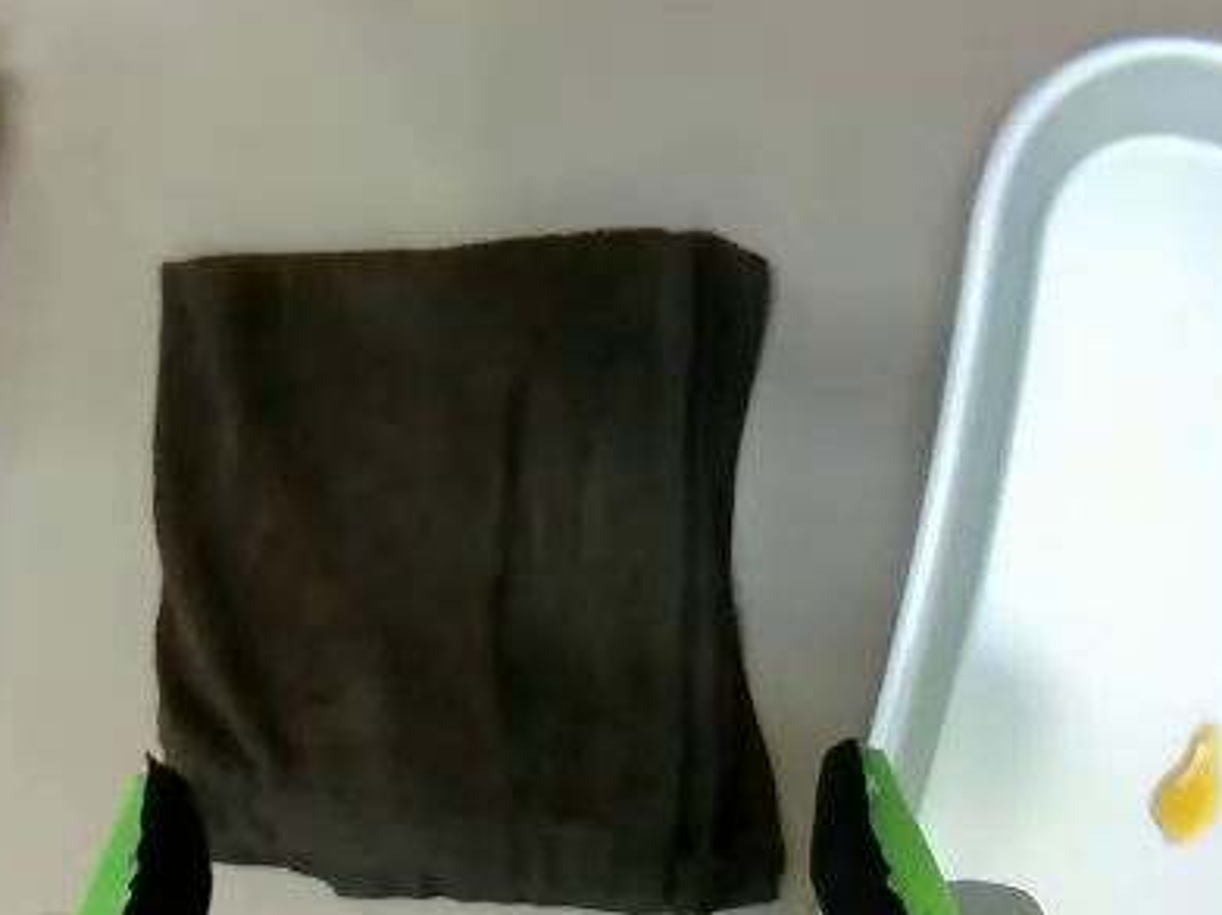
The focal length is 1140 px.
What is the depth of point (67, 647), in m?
0.327
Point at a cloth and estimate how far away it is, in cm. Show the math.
Location: (448, 566)
Edge pixels: (456, 249), (474, 902)
Span in the image = √((474 - 456)² + (902 - 249)²) = 653 px
Real span ≈ 16.2 cm
Distance = focal length × real span / span in the image = 1140 × 16.2 / 653 = 28.3 cm
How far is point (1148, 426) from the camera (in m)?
0.221
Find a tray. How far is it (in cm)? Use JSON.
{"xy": [1214, 457], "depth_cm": 21.5}
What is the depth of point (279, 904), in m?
0.300
